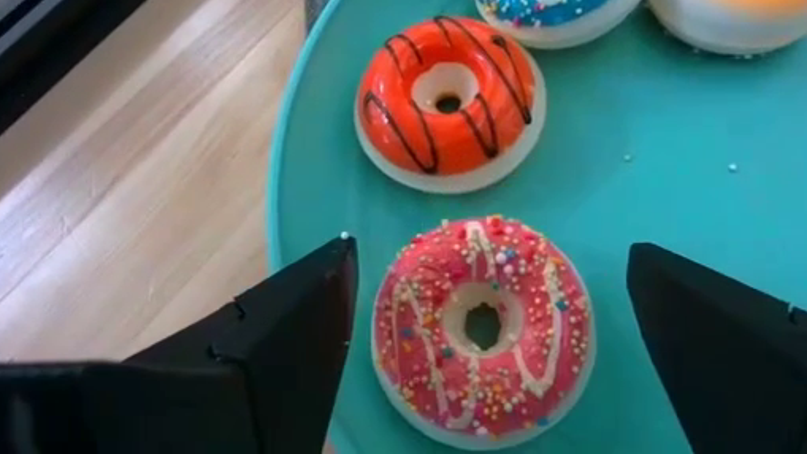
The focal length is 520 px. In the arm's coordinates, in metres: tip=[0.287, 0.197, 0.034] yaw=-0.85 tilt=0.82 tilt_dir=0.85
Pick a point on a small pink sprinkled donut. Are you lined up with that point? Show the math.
Small pink sprinkled donut: pixel (482, 330)
Spot straight below the gripper: (501, 264)
Error right in the picture ≈ -0.005 m
Error up in the picture ≈ -0.012 m
Picture right, in the arm's axes = (cos(yaw), sin(yaw)) = (cos(-0.85), sin(-0.85)) = (0.660, -0.751)
Picture up, in the arm's axes = (-sin(yaw), cos(yaw)) = (0.751, 0.660)
Move = error right × picture right + error up × picture up = -0.005 × (0.660, -0.751) + (-0.012) × (0.751, 0.660) = (-0.012, -0.004) m
Target = tip + move = (0.287, 0.197) + (-0.012, -0.004) = (0.275, 0.193) m
Length of the move = √((-0.012)² + (-0.004)²) = 0.013 m
Lined up (within 0.02 m)? 0.013 < 0.02, so yes
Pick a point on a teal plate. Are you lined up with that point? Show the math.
Teal plate: pixel (766, 169)
Spot straight below the gripper: (501, 264)
Error right in the picture ≈ 0.067 m
Error up in the picture ≈ 0.026 m
Picture right, in the arm's axes = (cos(yaw), sin(yaw)) = (cos(-0.85), sin(-0.85)) = (0.660, -0.751)
Picture up, in the arm's axes = (-sin(yaw), cos(yaw)) = (0.751, 0.660)
Move = error right × picture right + error up × picture up = 0.067 × (0.660, -0.751) + 0.026 × (0.751, 0.660) = (0.064, -0.033) m
Target = tip + move = (0.287, 0.197) + (0.064, -0.033) = (0.351, 0.164) m
Length of the move = √(0.064² + (-0.033)²) = 0.072 m
Lined up (within 0.02 m)? 0.072 ≥ 0.02, so no
